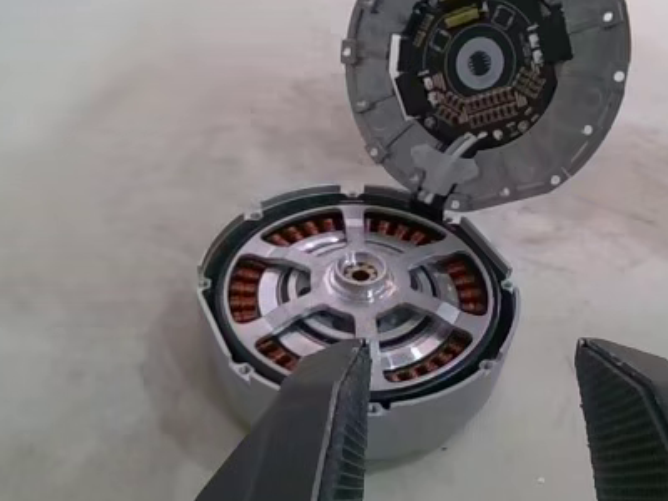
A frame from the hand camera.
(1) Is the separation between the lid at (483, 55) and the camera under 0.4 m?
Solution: Yes
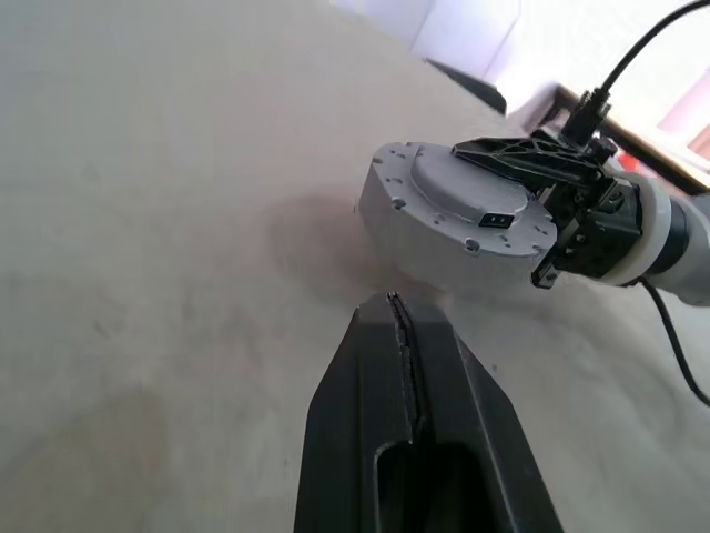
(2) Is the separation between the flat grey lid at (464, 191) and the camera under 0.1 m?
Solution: No
